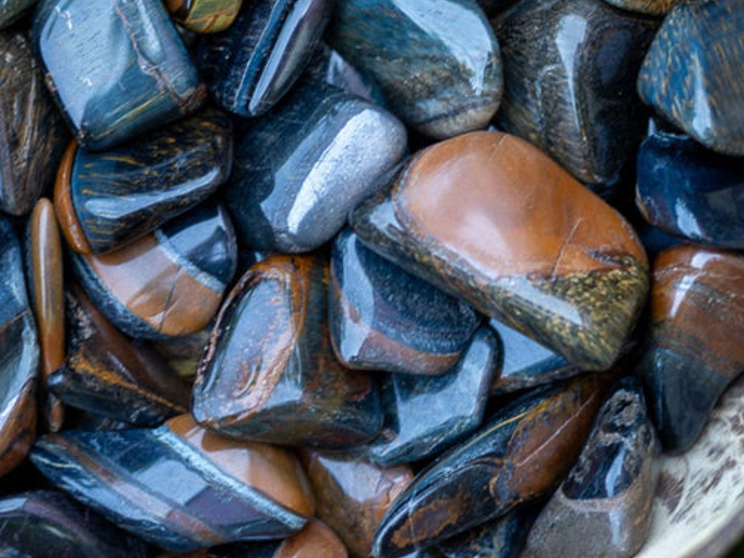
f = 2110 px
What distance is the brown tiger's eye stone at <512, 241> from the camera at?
About 207 mm
